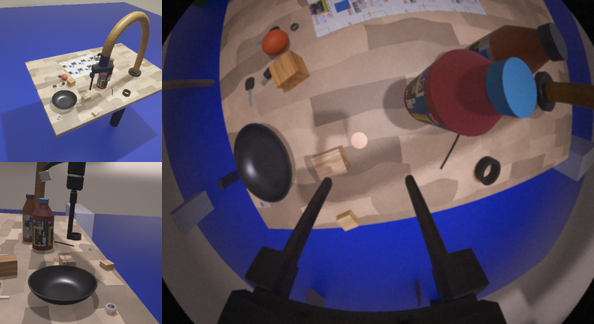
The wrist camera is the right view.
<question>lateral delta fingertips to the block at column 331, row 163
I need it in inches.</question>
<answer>left: 2.0 inches</answer>
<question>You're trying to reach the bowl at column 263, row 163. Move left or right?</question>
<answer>left</answer>
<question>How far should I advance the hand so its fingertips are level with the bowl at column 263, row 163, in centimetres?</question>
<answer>7.2 centimetres</answer>
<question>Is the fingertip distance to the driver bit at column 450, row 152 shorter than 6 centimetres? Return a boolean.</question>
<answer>false</answer>
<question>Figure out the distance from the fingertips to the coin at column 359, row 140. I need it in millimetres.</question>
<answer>77 millimetres</answer>
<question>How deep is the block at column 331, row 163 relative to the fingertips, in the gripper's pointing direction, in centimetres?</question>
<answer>4.9 centimetres</answer>
